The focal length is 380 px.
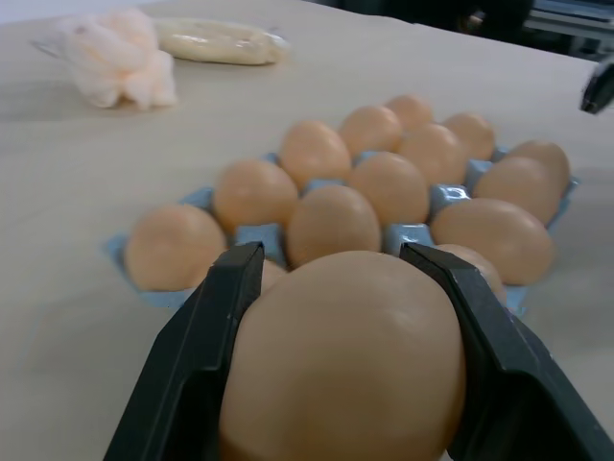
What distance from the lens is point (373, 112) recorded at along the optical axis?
0.701 feet

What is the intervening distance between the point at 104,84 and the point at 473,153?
0.956 feet

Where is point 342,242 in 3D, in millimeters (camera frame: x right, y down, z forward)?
(14, 4, 144)

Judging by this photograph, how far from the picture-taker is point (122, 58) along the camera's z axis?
306 mm

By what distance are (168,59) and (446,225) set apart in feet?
0.943

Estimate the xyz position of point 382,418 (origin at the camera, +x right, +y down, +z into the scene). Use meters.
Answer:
(0.012, 0.029, 0.058)

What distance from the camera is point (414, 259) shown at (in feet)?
0.306

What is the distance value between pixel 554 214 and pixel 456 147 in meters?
0.060

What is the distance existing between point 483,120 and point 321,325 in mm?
202

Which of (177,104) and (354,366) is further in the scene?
(177,104)

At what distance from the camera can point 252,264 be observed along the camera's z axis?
0.086 m

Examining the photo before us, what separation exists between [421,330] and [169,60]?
0.344 meters

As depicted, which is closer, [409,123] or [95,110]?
[409,123]

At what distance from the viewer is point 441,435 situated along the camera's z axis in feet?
0.199

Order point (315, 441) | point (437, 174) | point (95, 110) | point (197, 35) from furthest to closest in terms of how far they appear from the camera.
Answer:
1. point (197, 35)
2. point (95, 110)
3. point (437, 174)
4. point (315, 441)

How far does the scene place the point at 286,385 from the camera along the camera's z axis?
60 mm

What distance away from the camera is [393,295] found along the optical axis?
2.65 inches

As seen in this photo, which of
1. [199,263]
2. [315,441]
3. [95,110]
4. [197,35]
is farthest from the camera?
[197,35]

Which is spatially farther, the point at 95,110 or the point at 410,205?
the point at 95,110

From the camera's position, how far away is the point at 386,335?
2.44 inches

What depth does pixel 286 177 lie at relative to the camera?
170 millimetres

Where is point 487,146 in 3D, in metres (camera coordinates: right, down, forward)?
(0.104, -0.049, 0.215)
